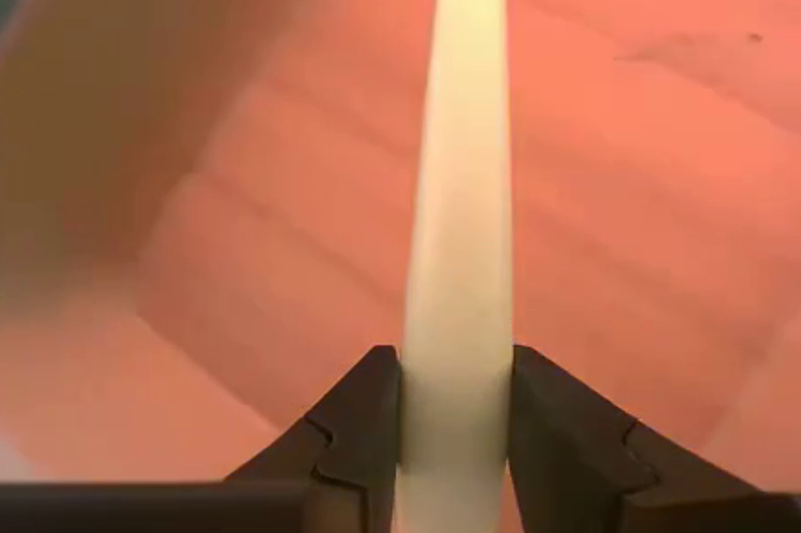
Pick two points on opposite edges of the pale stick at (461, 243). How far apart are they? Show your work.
True span: about 1.6 cm
Endpoints: (413, 243), (510, 245)
Span in the image = sqrt((510 - 413)^2 + (245 - 243)^2) = 97 px
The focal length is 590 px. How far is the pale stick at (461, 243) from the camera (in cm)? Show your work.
Depth = focal length * true span / span in the image = 590 * 1.6 / 97 = 9.7 cm
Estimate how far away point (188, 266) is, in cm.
18.2
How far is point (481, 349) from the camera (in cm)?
9.2
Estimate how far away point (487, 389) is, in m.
0.09
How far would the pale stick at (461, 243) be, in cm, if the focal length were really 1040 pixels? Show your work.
Depth = focal length * true span / span in the image = 1040 * 1.6 / 97 = 17.2 cm
